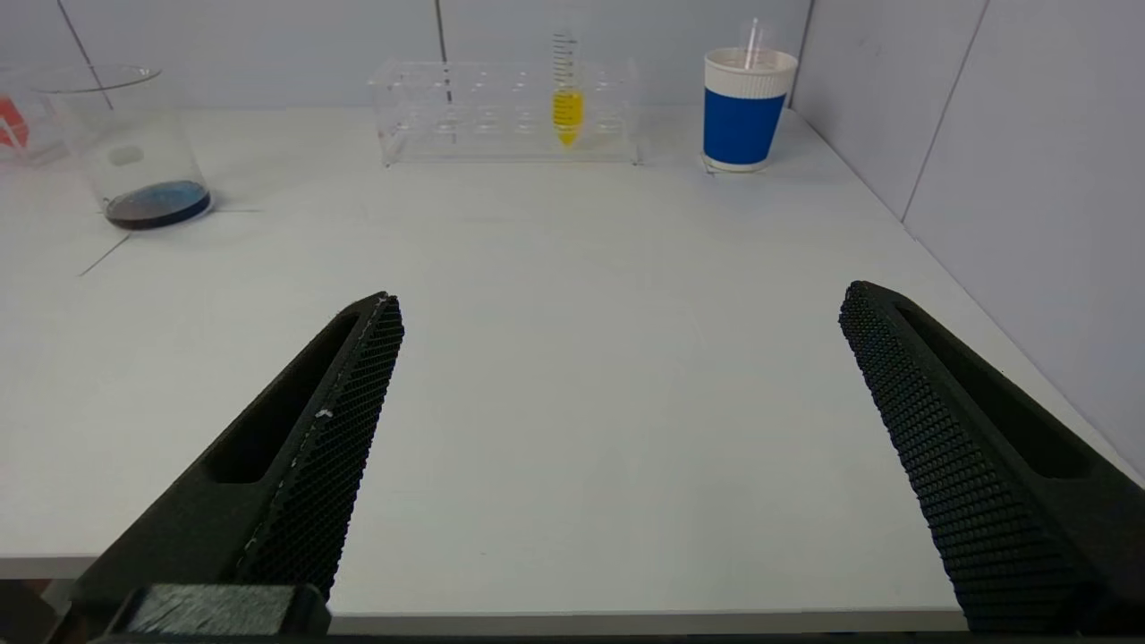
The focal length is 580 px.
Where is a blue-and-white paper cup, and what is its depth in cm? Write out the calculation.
Position in the image: (745, 92)
Edge pixels: (748, 170), (751, 68)
Span in the image = √((751 − 748)² + (170 − 68)²) = 102 px
Real span ≈ 8.6 cm
Depth = focal length × real span / span in the image = 580 × 8.6 / 102 = 48.9 cm
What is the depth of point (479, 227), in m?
0.440
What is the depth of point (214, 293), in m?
0.371
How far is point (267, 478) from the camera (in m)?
0.077
